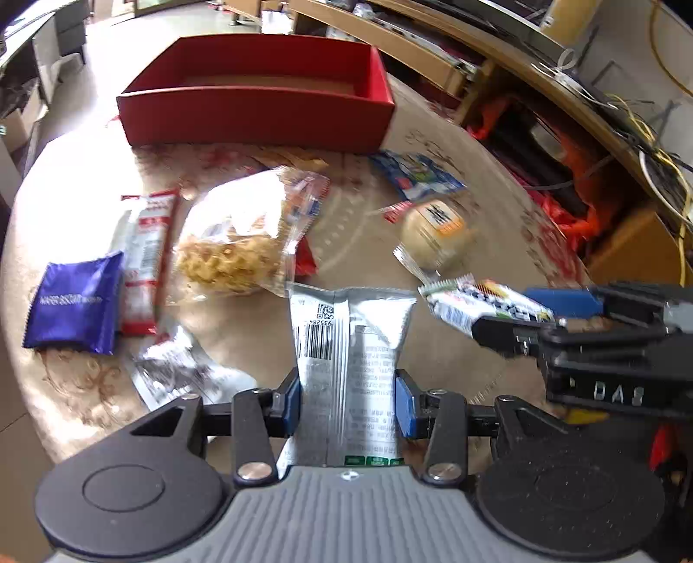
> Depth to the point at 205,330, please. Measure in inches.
8.2 inches
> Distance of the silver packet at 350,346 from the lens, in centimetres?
14.5 centimetres
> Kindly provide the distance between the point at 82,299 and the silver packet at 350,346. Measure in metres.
0.198 metres
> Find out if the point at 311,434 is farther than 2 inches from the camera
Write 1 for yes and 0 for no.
1
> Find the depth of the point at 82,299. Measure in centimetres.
17.4 centimetres
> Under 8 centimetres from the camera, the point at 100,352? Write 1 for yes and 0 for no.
0
